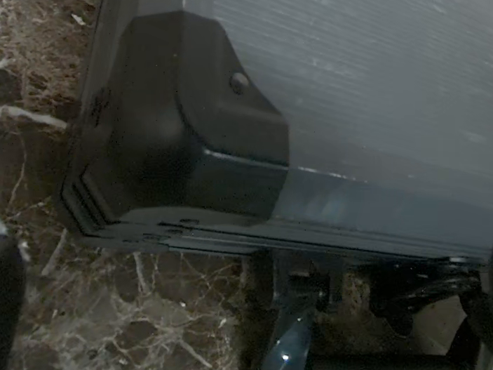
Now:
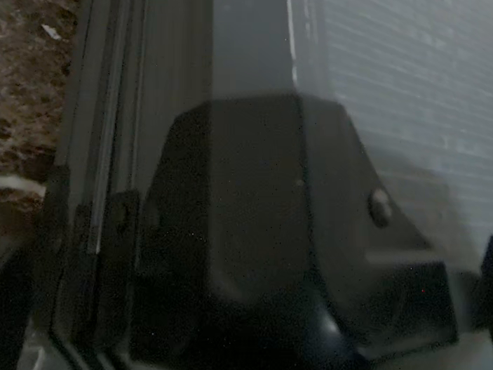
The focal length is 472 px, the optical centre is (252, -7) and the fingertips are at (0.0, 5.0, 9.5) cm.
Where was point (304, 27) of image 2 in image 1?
out of view
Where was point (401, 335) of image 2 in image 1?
[237, 146]
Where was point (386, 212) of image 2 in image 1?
[243, 86]
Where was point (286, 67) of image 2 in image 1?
out of view
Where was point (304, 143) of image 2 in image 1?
[181, 35]
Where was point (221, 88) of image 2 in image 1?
[142, 10]
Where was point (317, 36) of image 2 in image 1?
out of view
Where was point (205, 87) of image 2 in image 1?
[137, 9]
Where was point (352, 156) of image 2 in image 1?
[220, 51]
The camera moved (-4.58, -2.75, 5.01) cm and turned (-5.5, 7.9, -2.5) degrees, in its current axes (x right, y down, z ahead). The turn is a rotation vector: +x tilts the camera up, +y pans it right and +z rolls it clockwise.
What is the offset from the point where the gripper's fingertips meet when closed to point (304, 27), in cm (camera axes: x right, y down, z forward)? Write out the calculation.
In image 1: out of view, so can't triangulate
Depth by eye: about 9.5 cm
Right of the camera = (x - centre x) * depth / focal length = (304 - 252) * 9.5 / 472 = 1.0 cm
Down from the camera = (y - centre y) * depth / focal length = (27 - (-7)) * 9.5 / 472 = 0.7 cm
From the fingertips = (right, down, depth) - fingertips = (1.0, 0.7, 9.5) - (0.0, 5.0, 9.5) = (1.0, -4.3, 0.0) cm
Would closing now pinch that exact spot? no
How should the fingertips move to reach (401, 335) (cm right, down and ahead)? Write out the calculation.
In image 1: (237, 146)
Lens distortion: small
Corrected for the turn = (237, 146) rotated by (5.5, -7.9, 2.5) degrees = (167, 97)
Parallax in y = 97 - 335 = -238 px
Pixels from centre = 97 - (-7) = 104 px
Depth = (focal length * move down - pixels from centre * move ahead) / parallax = (472 * (-2.75) - 104 * 5.01) / (-238) = (-1298 - 521.04) / (-238) = -1819.04 / (-238) = 7.6 cm
Right of the camera: about 2.4 cm
Down from the camera: about 5.2 cm
From the fingertips = (right, down, depth) - fingertips = (2.4, 5.2, 7.6) - (0.0, 5.0, 9.5) = (2.4, 0.2, -1.9) cm
Would closing now pinch that exact spot? maybe
